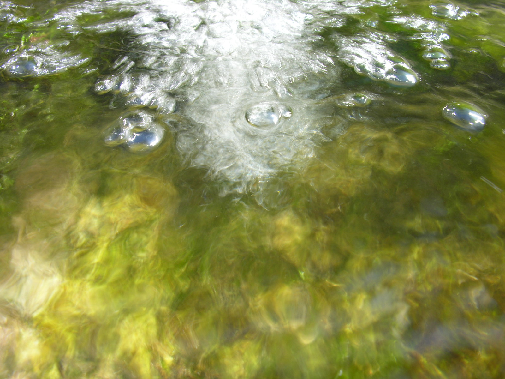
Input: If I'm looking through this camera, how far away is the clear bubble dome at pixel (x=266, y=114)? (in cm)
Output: 19.6 cm
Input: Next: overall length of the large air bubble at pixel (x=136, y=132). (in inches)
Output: 1.0 in
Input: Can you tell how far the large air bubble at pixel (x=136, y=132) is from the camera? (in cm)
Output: 18.9 cm
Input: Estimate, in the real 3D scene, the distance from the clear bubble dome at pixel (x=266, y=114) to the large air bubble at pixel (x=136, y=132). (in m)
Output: 0.058 m
